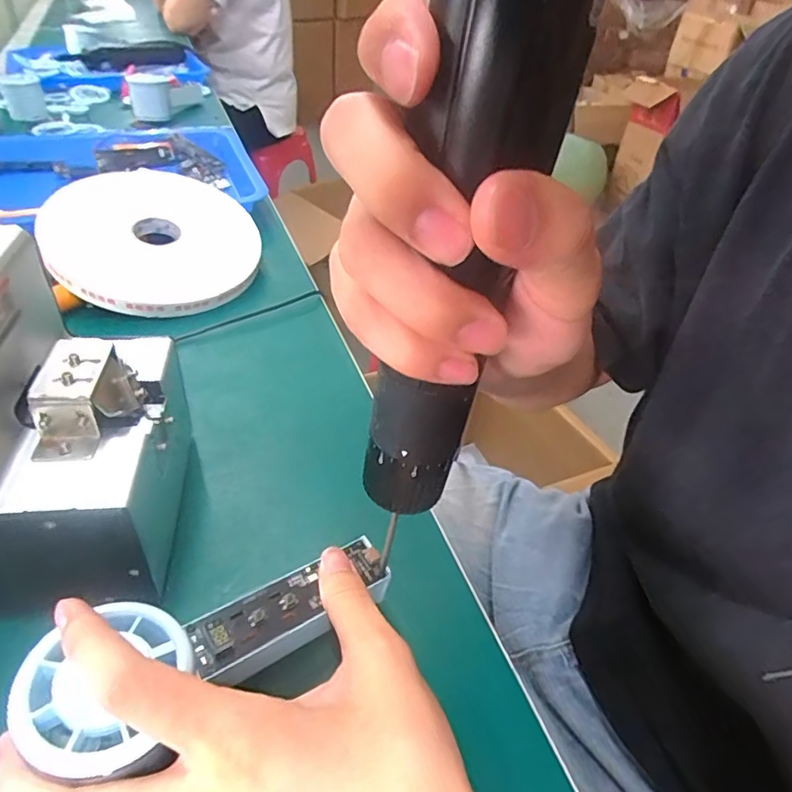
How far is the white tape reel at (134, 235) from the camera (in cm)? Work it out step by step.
Edge pixels: (36, 243), (262, 243)
Physical span ≈ 20.3 cm
Apparent span = 262 - 36 = 226 px
Focal length ≈ 550 px
Depth = focal length × physical span / apparent span = 550 × 20.3 / 226 = 49.4 cm
